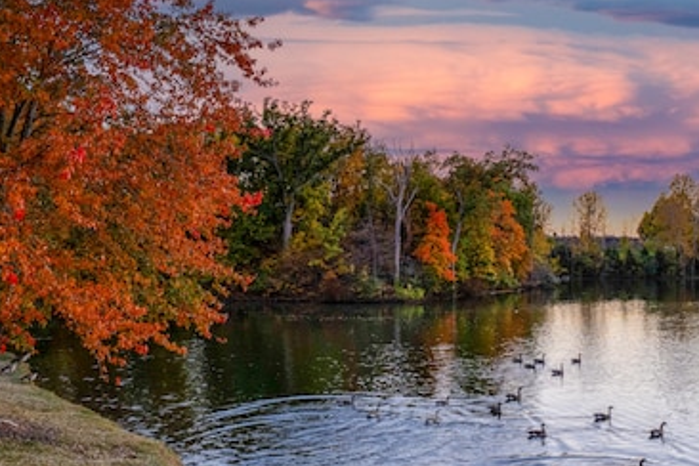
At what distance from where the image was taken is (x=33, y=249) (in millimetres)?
26074

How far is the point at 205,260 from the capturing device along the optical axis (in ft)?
97.6

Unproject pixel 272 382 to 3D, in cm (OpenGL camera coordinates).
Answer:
(-423, -823, -5315)

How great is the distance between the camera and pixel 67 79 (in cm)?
2870

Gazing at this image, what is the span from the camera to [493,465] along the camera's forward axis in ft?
111

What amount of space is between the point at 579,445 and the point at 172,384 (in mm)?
23333

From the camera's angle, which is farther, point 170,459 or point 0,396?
point 0,396

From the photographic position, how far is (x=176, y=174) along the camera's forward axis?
28.4 meters

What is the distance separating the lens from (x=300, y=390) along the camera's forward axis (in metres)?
50.6

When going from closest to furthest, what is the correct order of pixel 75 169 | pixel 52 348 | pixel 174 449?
pixel 75 169
pixel 174 449
pixel 52 348

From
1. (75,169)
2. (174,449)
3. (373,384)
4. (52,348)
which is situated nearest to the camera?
(75,169)

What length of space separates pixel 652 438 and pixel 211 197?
821 inches

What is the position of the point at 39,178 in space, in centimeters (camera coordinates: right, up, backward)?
(-820, 143, -2620)

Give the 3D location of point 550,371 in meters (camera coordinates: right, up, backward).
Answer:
(11.94, -8.21, -56.64)

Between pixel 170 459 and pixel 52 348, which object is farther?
pixel 52 348

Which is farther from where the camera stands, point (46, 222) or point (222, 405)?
point (222, 405)

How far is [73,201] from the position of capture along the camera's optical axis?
26.6m

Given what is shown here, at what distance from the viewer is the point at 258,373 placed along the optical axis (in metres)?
56.7

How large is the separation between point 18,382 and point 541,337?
4450cm

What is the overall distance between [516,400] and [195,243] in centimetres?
2289

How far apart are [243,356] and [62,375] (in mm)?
13800

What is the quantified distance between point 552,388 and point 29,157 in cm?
3375

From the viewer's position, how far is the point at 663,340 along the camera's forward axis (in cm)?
7494
